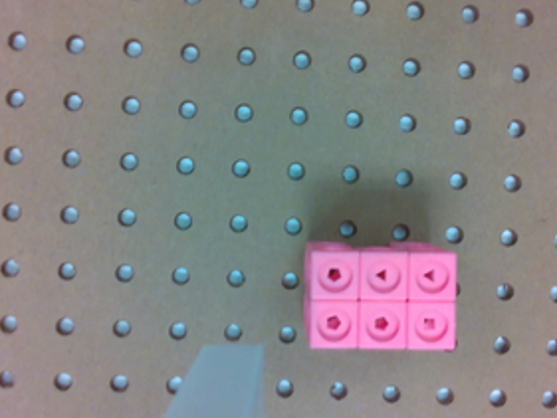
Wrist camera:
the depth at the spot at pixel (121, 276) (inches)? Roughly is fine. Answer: 11 in
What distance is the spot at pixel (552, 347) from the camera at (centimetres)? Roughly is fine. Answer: 29 cm
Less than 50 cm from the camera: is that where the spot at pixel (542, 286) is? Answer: Yep
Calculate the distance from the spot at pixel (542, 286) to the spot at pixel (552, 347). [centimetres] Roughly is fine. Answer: 3 cm
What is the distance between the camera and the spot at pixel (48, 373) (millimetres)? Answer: 282 mm
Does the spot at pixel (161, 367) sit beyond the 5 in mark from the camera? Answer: Yep
